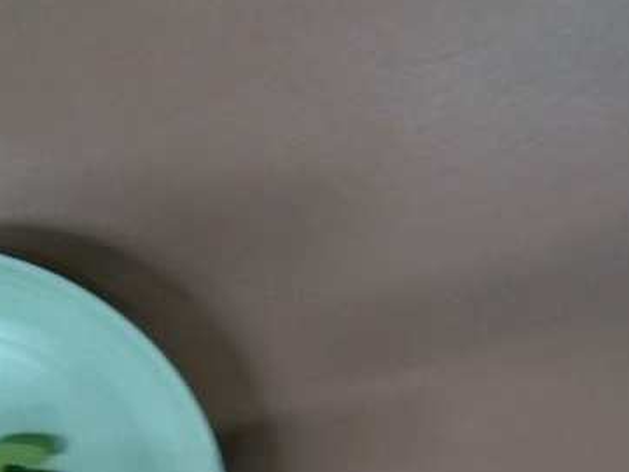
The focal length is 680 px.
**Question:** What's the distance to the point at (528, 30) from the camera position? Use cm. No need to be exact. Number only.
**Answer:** 24

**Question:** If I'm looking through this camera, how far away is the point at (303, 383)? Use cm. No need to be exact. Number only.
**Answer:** 26

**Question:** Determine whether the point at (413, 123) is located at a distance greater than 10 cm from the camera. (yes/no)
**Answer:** yes

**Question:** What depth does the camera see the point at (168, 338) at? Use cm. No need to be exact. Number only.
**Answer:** 25

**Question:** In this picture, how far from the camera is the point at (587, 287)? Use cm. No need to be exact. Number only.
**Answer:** 25

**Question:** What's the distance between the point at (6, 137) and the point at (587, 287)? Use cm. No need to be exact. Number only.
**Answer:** 22

